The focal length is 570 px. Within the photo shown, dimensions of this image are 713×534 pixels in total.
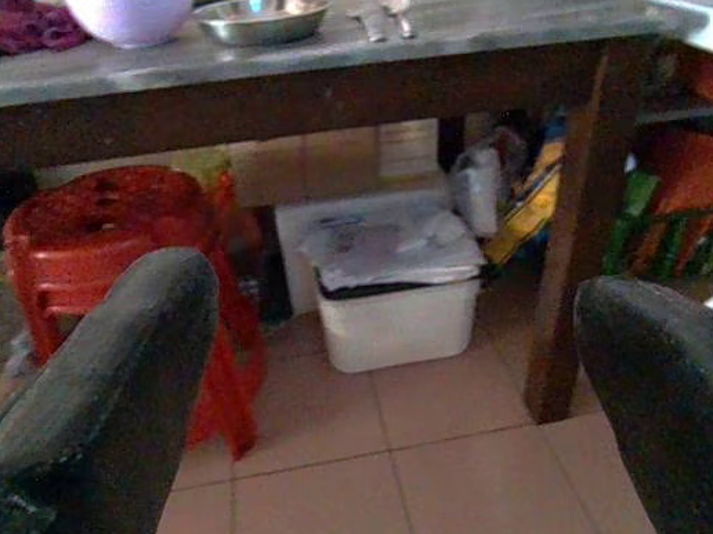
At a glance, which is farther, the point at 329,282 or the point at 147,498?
the point at 329,282

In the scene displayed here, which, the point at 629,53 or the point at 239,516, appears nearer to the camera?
the point at 629,53

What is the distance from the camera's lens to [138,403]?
0.229ft

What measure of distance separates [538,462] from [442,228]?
18.04 inches

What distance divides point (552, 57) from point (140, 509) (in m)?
0.662

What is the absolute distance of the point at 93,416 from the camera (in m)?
0.061

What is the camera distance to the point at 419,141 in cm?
119.3

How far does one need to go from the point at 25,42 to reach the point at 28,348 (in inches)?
25.68

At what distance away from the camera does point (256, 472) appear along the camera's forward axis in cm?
101.0

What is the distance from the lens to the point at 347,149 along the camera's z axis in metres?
1.146

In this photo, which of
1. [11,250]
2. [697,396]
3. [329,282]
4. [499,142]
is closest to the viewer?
[697,396]

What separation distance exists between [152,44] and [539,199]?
2.363 ft

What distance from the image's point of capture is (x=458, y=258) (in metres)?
1.043

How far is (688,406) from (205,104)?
57.9 cm

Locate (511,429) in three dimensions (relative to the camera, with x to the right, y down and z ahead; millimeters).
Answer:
(289, 303, 1044)

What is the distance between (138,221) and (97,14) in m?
0.324

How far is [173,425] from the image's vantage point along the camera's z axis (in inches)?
3.28

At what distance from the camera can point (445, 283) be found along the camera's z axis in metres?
1.054

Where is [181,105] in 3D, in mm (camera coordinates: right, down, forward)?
(-182, -169, 578)

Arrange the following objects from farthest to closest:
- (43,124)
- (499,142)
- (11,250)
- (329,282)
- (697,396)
(499,142), (329,282), (11,250), (43,124), (697,396)

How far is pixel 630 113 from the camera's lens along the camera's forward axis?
2.233 ft

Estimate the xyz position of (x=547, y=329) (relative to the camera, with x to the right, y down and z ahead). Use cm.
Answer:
(31.1, 10.1, 90.7)

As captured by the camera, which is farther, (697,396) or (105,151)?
(105,151)
